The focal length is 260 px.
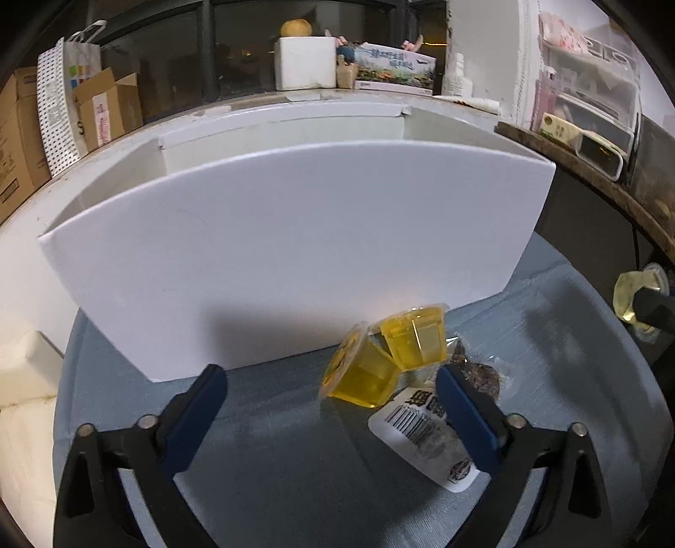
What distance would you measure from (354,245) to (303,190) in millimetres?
34

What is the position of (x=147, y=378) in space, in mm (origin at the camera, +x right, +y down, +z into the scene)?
(-122, 58, 132)

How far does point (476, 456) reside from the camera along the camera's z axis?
2.56 inches

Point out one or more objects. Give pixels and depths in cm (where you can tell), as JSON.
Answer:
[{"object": "clear snack packet", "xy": [439, 439]}, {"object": "white open box", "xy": [270, 236], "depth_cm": 9.2}]

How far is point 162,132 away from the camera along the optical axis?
261 mm

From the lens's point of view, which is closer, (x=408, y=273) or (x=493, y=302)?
(x=408, y=273)

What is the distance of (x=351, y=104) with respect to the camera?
23.1 centimetres

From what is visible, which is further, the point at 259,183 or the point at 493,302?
the point at 493,302

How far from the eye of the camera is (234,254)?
0.304ft

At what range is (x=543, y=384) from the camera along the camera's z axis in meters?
0.130

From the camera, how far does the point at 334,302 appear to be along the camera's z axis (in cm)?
13.0

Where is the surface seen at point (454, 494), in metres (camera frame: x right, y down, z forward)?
(0.063, 0.106, 0.093)

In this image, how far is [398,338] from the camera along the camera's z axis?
0.452 ft

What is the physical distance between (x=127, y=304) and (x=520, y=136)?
0.730m

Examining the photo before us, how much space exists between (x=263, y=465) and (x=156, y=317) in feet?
0.299

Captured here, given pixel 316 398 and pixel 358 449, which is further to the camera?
pixel 316 398

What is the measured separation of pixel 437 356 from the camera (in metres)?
0.135

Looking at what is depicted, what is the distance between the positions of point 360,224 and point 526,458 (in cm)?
10.1
